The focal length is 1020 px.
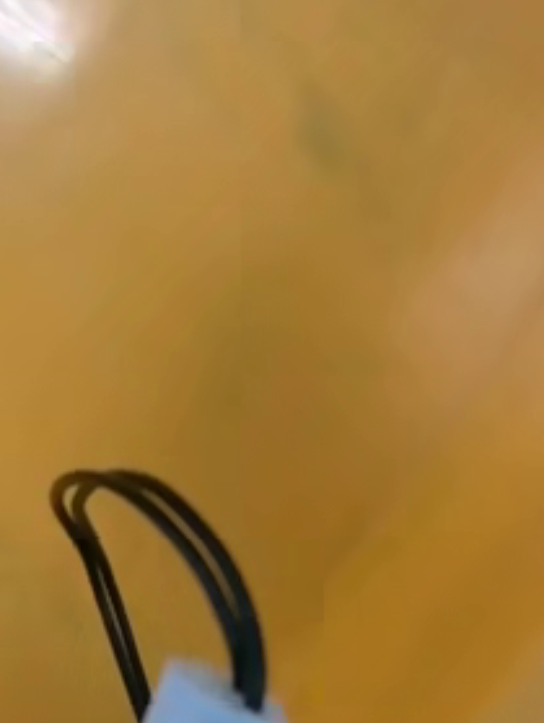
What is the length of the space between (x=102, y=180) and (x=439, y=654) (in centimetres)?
10.3

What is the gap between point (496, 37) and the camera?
0.197m

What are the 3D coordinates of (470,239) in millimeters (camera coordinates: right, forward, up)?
(37, 202, 22)

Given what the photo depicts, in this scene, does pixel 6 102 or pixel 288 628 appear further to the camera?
pixel 288 628

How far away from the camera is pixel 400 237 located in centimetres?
20.0

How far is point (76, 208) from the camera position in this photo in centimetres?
19.0

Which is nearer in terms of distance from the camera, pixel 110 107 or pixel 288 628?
pixel 110 107

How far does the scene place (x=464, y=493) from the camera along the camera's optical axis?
197 mm

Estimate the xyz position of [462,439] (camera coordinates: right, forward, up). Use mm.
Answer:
(37, 206, -16)

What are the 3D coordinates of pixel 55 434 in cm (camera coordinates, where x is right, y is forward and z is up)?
(-4.2, 19.7, -1.4)

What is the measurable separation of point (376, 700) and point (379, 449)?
0.052m

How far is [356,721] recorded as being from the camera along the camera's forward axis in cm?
17.7

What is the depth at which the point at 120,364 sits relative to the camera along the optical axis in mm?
196

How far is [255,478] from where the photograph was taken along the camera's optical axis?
8.03 inches

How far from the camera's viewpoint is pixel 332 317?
201 mm

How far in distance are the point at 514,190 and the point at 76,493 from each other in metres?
0.101

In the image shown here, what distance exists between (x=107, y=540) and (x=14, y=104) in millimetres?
84

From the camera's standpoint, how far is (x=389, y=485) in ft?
0.682

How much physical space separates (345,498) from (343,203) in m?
0.058

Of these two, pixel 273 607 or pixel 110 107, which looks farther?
pixel 273 607
